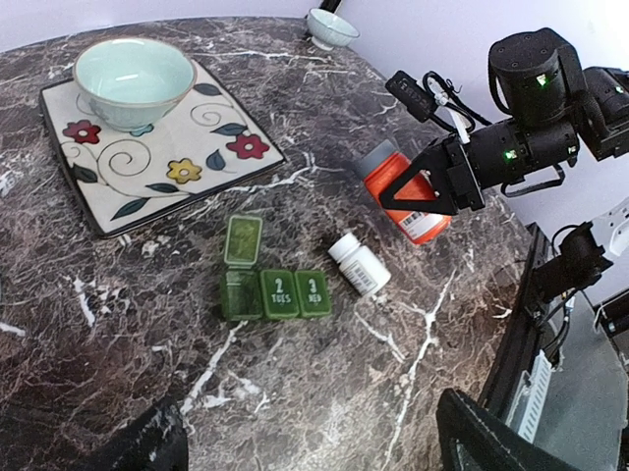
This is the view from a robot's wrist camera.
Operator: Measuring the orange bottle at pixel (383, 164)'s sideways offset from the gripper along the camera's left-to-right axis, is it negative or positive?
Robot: positive
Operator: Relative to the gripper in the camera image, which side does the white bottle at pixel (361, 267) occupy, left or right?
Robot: right
